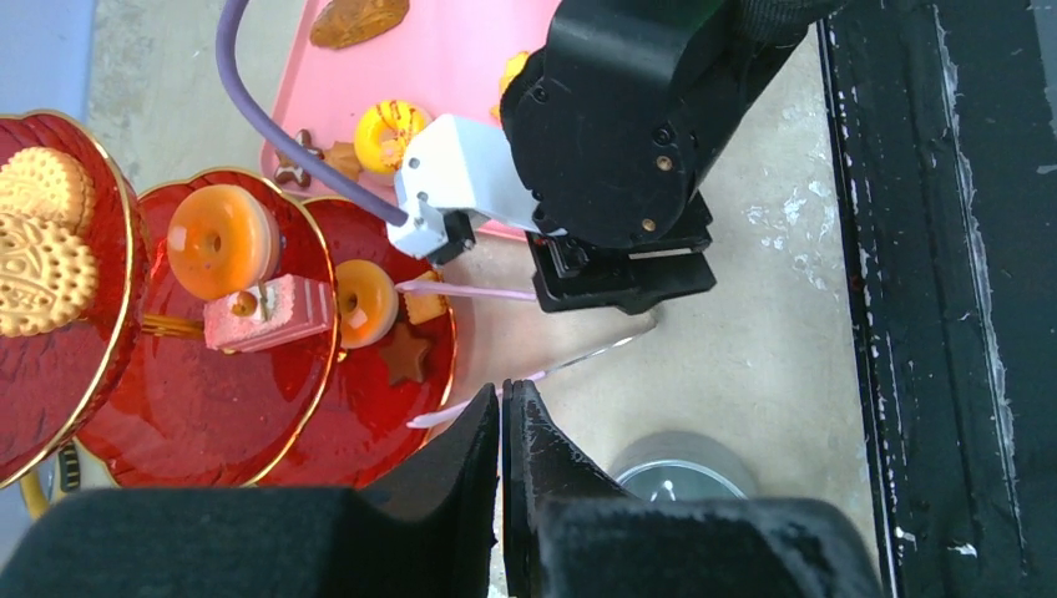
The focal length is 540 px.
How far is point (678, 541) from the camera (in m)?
0.03
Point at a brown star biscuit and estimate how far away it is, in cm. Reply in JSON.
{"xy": [404, 355], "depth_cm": 41.0}
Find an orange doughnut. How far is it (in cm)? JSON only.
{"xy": [222, 241], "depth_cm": 30.7}
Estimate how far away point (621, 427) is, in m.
0.37
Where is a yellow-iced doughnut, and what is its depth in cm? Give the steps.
Position in the image: (389, 136)
Opposite edges: (363, 167), (406, 102)
Size in the image = sqrt((406 - 363)^2 + (167 - 102)^2) = 78 px
Physical size ≈ 6.2 cm
Distance from the camera = focal length * physical size / size in the image = 540 * 6.2 / 78 = 42.9 cm
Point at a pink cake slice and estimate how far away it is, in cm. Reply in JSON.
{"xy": [268, 313], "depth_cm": 28.2}
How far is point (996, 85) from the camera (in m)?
0.33
